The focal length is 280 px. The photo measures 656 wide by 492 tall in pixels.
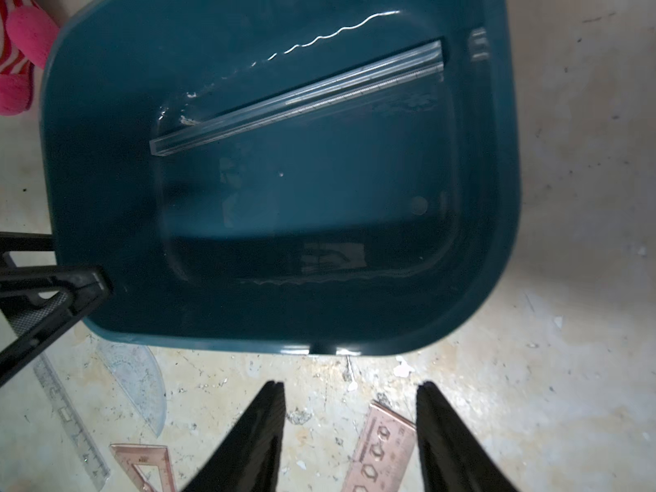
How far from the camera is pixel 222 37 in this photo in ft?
0.543

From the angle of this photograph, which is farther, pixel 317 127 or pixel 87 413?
pixel 87 413

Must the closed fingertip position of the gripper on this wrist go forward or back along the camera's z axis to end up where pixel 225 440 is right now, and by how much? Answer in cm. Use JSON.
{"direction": "back", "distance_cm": 2.5}

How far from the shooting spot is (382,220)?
152 mm

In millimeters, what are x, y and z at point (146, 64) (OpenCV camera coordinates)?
(-111, -103, 173)

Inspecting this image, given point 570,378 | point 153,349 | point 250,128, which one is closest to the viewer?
point 570,378

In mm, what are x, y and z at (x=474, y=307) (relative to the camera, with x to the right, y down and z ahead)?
(46, 18, 83)

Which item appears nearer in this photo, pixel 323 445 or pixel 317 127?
pixel 317 127

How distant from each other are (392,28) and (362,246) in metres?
0.108

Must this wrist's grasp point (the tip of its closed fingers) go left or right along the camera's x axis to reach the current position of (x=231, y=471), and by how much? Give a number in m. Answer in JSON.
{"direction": "left", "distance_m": 0.027}

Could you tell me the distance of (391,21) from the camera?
138mm

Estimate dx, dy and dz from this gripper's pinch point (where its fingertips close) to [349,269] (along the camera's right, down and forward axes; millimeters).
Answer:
(7, -36, 67)

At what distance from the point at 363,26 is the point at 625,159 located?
137 mm

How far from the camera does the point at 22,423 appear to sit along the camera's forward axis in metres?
0.371

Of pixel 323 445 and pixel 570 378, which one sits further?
pixel 323 445

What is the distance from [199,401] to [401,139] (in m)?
0.243

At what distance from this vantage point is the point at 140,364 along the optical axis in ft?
0.865

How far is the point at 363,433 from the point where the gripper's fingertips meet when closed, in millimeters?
102

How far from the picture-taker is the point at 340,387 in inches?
7.08

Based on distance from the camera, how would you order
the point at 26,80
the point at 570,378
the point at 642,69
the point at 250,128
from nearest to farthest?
the point at 642,69
the point at 570,378
the point at 250,128
the point at 26,80

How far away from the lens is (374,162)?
0.151 meters

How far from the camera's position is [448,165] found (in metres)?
0.135

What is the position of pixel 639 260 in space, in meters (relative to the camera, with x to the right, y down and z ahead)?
(0.137, 0.006, 0.113)

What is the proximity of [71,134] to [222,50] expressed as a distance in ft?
0.335

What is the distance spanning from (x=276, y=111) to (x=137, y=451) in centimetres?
31.5

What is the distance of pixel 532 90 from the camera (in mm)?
121

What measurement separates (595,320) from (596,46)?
0.375 ft
